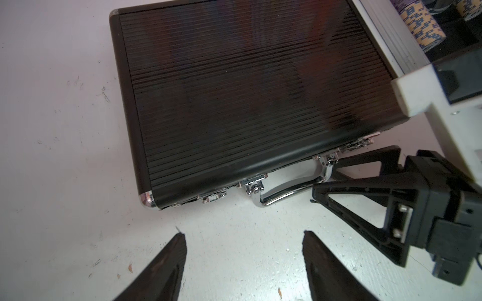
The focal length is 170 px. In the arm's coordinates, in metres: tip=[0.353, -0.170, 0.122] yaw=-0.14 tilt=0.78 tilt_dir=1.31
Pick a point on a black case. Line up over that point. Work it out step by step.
Black case: pixel (253, 84)
Going straight down, the gripper lands at: (230, 223)
Error right in the image ≈ 0.019 m
Error up in the image ≈ 0.133 m
Image right, in the arm's axes = (cos(yaw), sin(yaw)) = (cos(-0.14), sin(-0.14)) = (0.990, -0.140)
Image up, in the arm's axes = (-sin(yaw), cos(yaw)) = (0.140, 0.990)
Move = error right × image right + error up × image up = 0.019 × (0.990, -0.140) + 0.133 × (0.140, 0.990) = (0.037, 0.129) m
Goal = tip + move = (0.353, -0.170) + (0.037, 0.129) = (0.390, -0.041) m
Length of the move = √(0.037² + 0.129²) = 0.134 m
Already lined up (within 0.02 m)? 0.134 ≥ 0.02, so no
